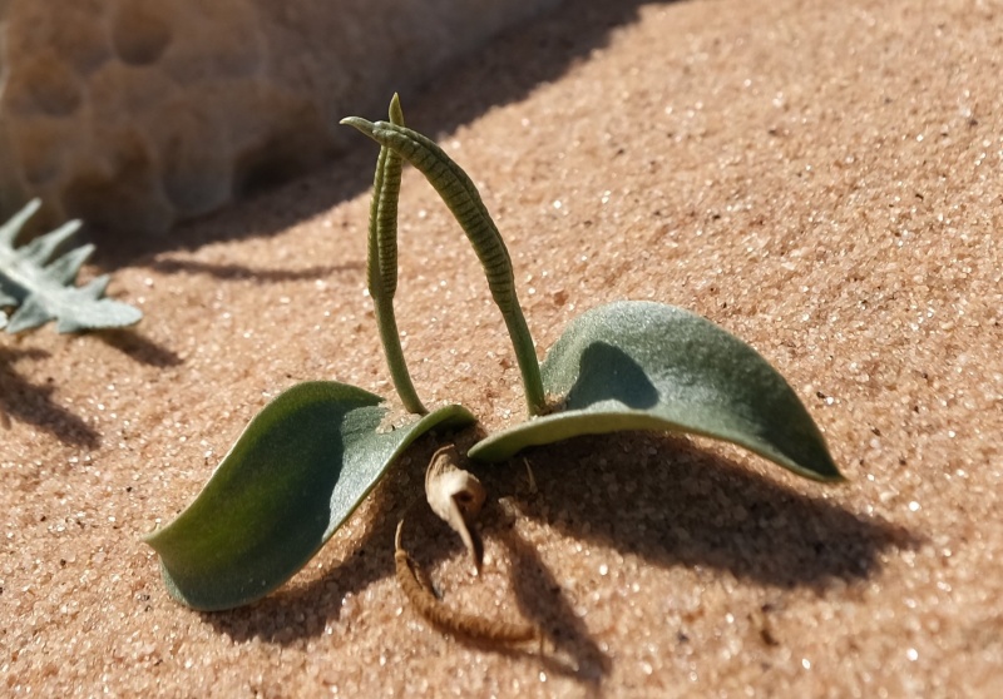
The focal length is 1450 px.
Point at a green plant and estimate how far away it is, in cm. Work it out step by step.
Location: (563, 402)
Edges: (147, 538), (734, 337)
Span in pixels = sqrt((734 - 147)^2 + (538 - 337)^2) = 620 px
Real span: about 5.6 cm
Distance = focal length * real span / span in pixels = 1450 * 5.6 / 620 = 13.1 cm
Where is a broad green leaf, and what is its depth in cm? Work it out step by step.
Location: (667, 388)
Edges: (542, 371), (810, 416)
Span in pixels = sqrt((810 - 542)^2 + (416 - 371)^2) = 272 px
Real span: about 2.3 cm
Distance = focal length * real span / span in pixels = 1450 * 2.3 / 272 = 12.3 cm
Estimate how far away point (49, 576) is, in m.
0.142
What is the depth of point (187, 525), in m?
0.131
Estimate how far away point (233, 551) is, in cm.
13.1
